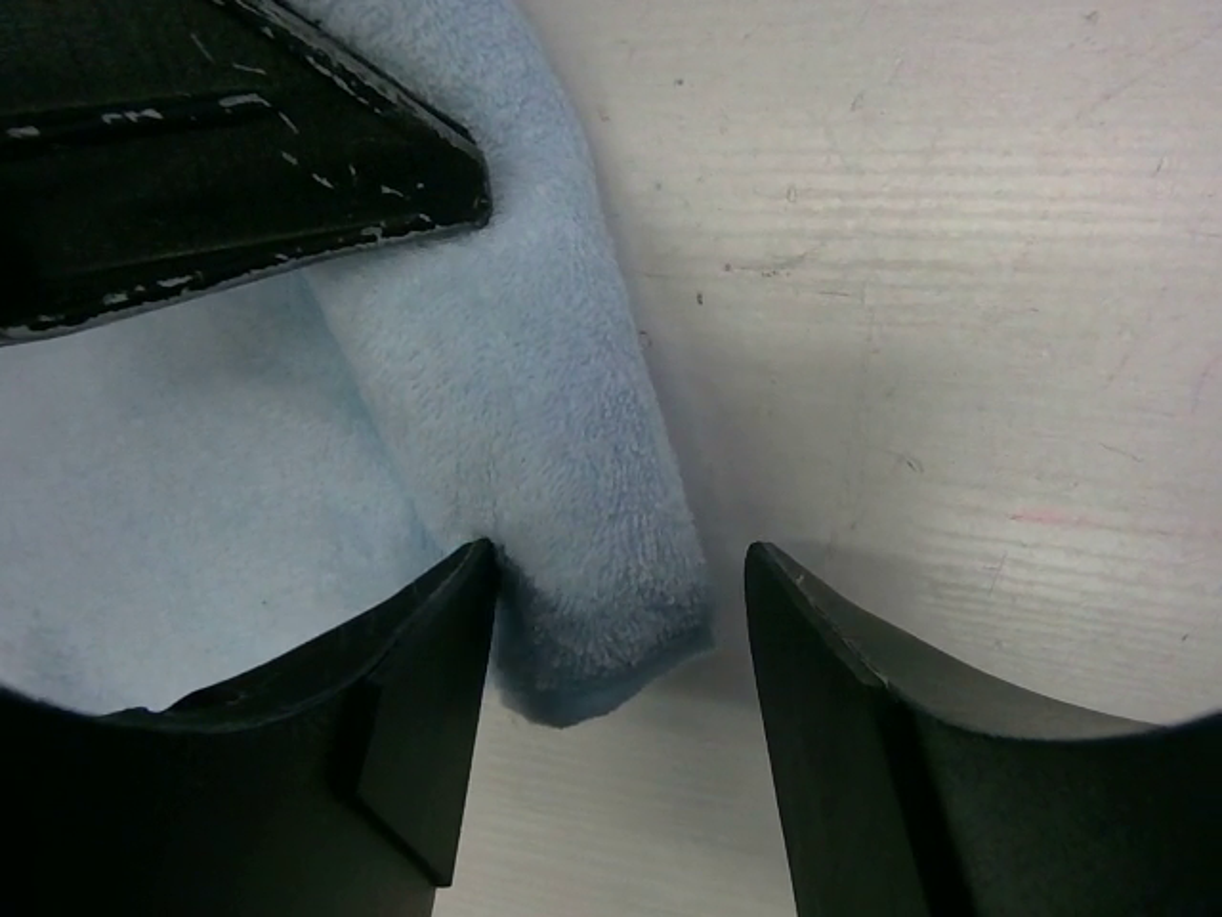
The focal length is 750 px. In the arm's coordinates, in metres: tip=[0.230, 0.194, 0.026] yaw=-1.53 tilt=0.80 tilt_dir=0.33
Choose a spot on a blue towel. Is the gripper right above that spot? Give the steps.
Blue towel: pixel (235, 467)
Where the gripper would land: (619, 560)
Gap right in the image ≈ -0.100 m
Gap up in the image ≈ 0.015 m
Image right, in the arm's axes = (cos(yaw), sin(yaw)) = (cos(-1.53), sin(-1.53)) = (0.041, -0.999)
Image up, in the arm's axes = (-sin(yaw), cos(yaw)) = (0.999, 0.041)
Move = gap right × image right + gap up × image up = -0.100 × (0.041, -0.999) + 0.015 × (0.999, 0.041) = (0.011, 0.101) m
Goal = tip + move = (0.230, 0.194) + (0.011, 0.101) = (0.241, 0.295) m
Distance to move = √(0.011² + 0.101²) = 0.102 m
Lined up (within 0.02 m)? 0.102 ≥ 0.02, so no
